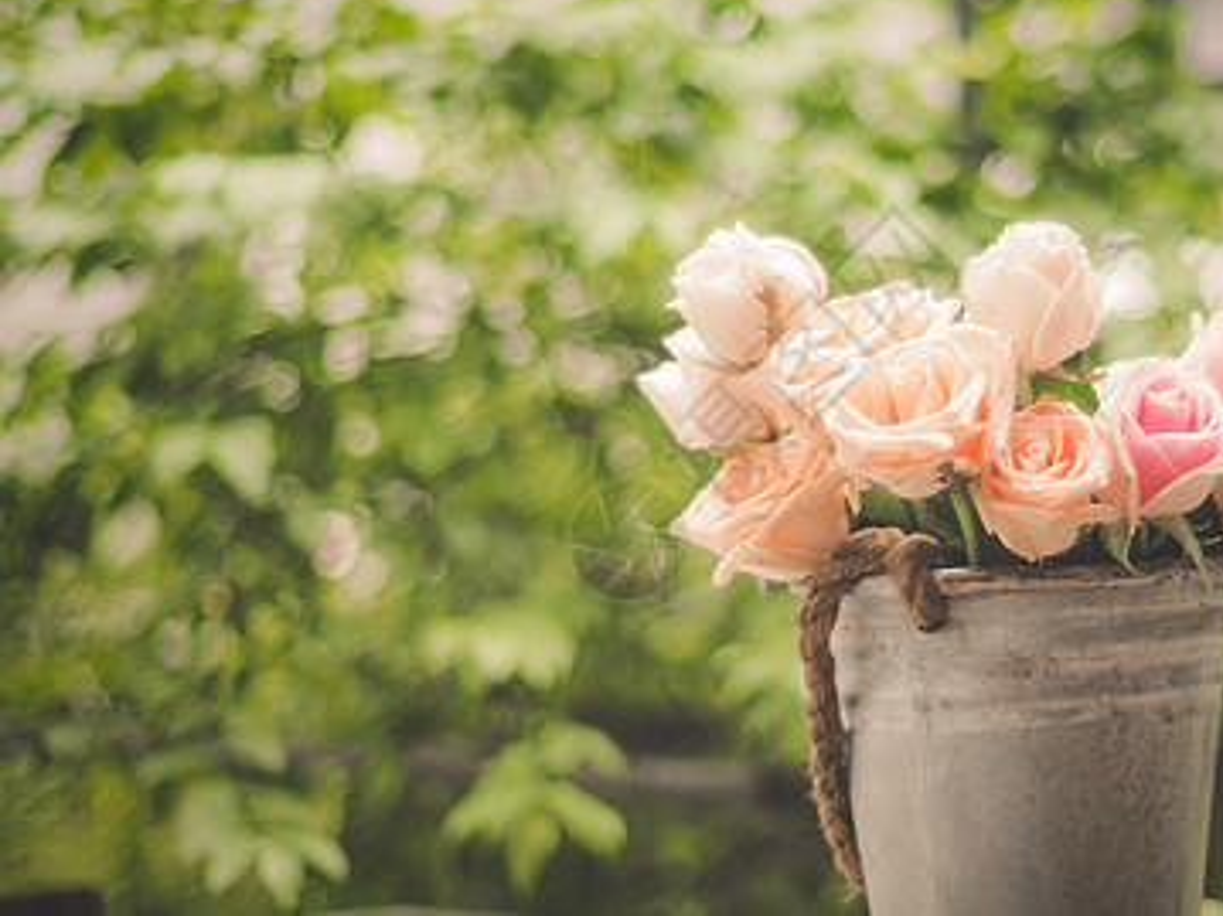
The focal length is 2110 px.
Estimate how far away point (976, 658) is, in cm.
89.7
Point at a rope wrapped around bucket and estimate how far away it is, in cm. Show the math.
Position in the image: (822, 665)
Endpoints: (843, 876), (880, 529)
Apparent size = √((880 - 843)² + (876 - 529)²) = 349 px
Actual size ≈ 15.1 cm
Distance = focal length × actual size / apparent size = 2110 × 15.1 / 349 = 91.3 cm
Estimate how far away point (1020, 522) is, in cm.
85.9
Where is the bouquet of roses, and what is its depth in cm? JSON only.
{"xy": [1044, 427], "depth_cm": 88.2}
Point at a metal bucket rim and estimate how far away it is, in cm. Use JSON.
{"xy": [1085, 577], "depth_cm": 88.4}
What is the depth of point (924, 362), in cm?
87.3
